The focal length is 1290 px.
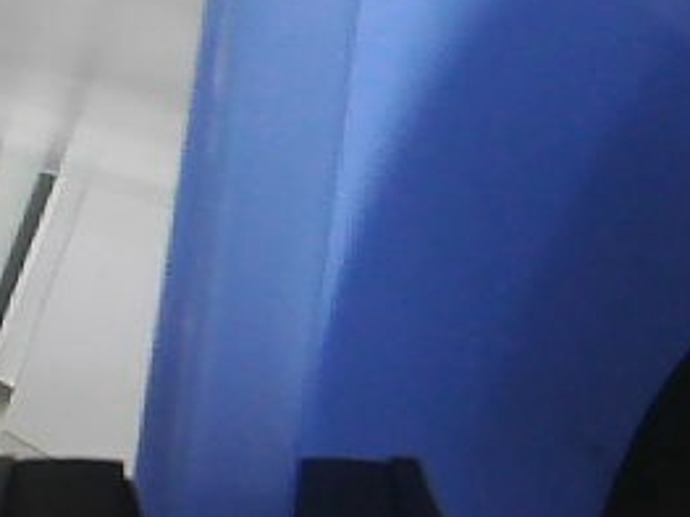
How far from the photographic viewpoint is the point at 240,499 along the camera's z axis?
9.7 cm

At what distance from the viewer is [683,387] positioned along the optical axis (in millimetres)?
217

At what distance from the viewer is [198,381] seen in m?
0.100

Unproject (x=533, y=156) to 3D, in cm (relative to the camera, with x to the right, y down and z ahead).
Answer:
(2.8, -1.5, 19.7)

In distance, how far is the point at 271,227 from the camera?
0.104 meters

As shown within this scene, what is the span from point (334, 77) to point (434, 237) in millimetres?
77

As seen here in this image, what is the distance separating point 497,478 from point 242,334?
105mm

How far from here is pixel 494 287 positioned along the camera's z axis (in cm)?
19.4

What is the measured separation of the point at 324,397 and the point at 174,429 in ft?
0.253

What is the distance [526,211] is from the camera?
19.7 centimetres

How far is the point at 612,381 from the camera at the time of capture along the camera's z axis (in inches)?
8.43

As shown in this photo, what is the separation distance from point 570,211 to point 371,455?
0.052m

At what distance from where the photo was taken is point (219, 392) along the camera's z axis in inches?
3.93

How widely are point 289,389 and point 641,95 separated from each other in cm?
12.5

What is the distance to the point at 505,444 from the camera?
0.656 ft

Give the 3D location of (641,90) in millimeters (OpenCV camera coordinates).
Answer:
(46, -26, 210)

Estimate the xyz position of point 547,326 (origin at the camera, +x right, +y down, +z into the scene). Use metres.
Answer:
(0.031, 0.010, 0.205)
